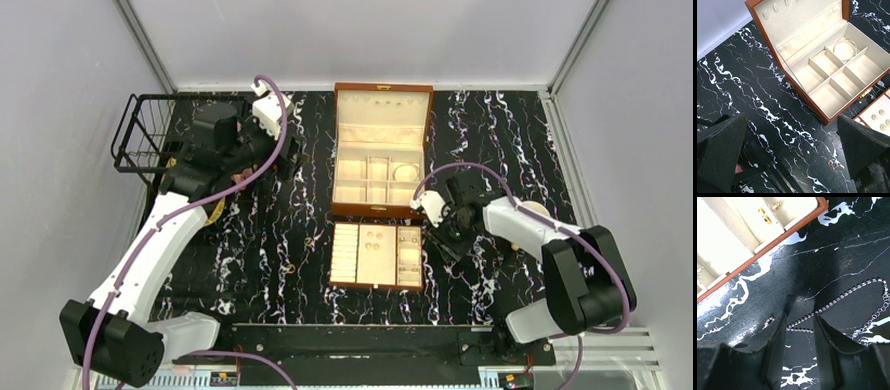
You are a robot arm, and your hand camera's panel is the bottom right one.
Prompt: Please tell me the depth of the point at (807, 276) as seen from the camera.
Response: 5.1 in.

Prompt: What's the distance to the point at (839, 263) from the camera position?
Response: It's roughly 4.7 in from the lens.

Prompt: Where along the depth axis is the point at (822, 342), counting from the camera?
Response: Approximately 3.3 in.

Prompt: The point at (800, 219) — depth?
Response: Maybe 3.5 in.

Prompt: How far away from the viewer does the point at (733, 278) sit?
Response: 5.5 in, roughly.

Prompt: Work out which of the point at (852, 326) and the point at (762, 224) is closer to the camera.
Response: Pretty sure it's the point at (762, 224).

